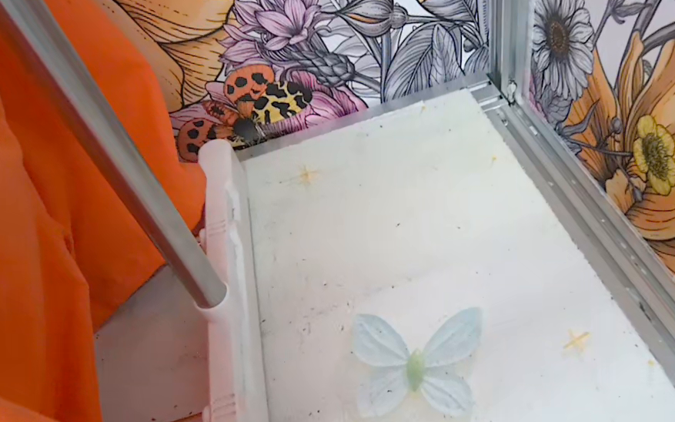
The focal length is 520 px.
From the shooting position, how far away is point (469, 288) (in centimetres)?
41.1

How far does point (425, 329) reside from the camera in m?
0.397

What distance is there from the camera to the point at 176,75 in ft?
1.833

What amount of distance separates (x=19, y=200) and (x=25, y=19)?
3.51 inches

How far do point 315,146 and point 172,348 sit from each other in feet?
0.776

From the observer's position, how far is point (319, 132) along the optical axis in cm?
59.2

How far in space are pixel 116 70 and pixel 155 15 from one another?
10.6 centimetres

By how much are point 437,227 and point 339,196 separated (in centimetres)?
10.5

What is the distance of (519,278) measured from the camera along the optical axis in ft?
1.330

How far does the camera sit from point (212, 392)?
1.179 ft

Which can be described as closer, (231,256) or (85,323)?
(85,323)

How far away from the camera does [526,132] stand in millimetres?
536

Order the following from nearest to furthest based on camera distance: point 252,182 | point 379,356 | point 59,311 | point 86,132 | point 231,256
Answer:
point 86,132 < point 59,311 < point 379,356 < point 231,256 < point 252,182

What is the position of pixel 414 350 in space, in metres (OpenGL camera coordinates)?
(0.061, -0.101, -0.389)

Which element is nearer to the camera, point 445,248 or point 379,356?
point 379,356

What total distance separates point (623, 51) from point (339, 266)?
11.80 inches

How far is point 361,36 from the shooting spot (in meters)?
0.568

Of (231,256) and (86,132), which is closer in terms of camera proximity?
(86,132)

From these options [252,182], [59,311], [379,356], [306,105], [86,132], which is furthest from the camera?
[306,105]

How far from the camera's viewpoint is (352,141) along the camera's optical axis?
562 mm

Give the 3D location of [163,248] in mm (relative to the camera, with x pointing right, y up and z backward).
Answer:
(-106, -24, -352)

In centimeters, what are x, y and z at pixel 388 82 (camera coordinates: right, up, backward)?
(6.4, 13.7, -60.9)

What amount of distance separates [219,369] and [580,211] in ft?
1.090
